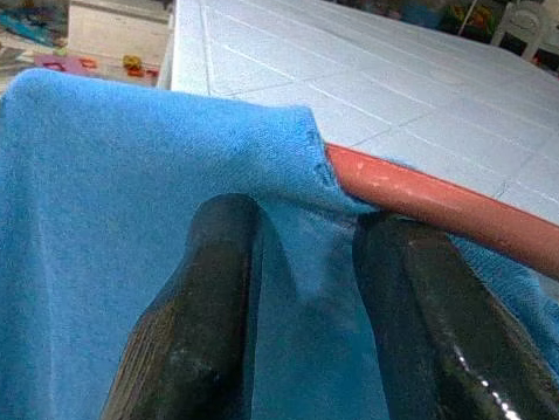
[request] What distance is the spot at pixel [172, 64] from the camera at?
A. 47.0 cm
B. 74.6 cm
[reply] A
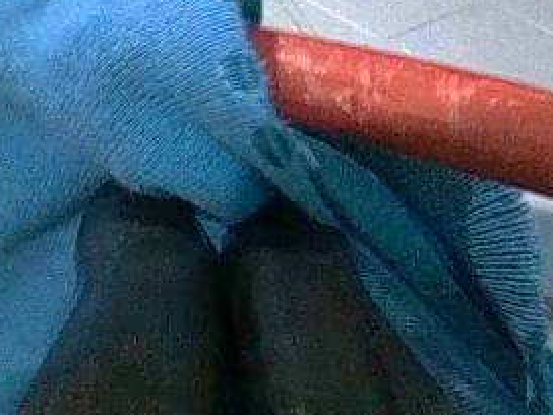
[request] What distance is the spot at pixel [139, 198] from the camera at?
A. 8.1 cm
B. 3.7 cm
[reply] A
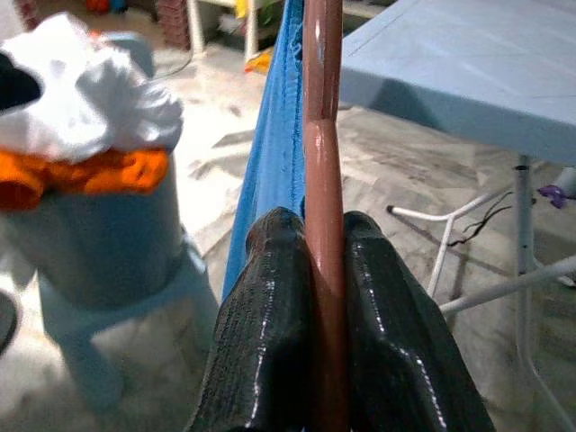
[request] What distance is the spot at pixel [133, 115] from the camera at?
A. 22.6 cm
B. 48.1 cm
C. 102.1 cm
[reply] B
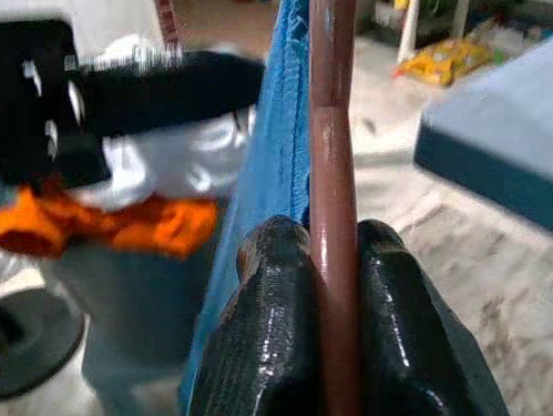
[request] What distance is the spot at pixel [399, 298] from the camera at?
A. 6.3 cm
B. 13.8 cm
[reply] A
